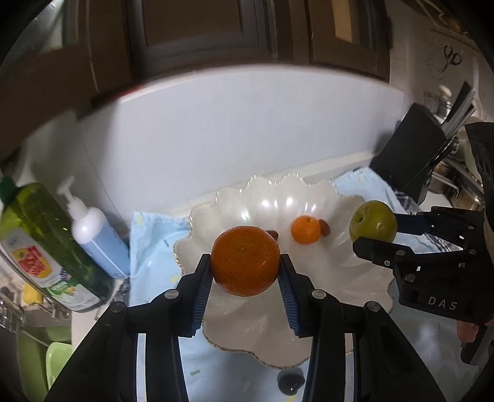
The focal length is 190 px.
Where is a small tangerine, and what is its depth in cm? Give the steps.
Location: (306, 229)
Edges: (305, 215), (305, 244)
Size in pixels = 244 - 215 = 29 px
Real size ≈ 4.3 cm
Depth = focal length · real size / size in pixels = 190 · 4.3 / 29 = 28.2 cm
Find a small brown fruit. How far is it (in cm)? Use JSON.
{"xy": [324, 228], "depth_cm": 28.2}
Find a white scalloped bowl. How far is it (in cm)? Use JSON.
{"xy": [256, 198], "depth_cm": 31.6}
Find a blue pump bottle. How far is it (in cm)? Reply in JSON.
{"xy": [96, 238], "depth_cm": 19.3}
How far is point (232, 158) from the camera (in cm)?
29.3
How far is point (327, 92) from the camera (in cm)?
27.4
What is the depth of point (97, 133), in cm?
17.9
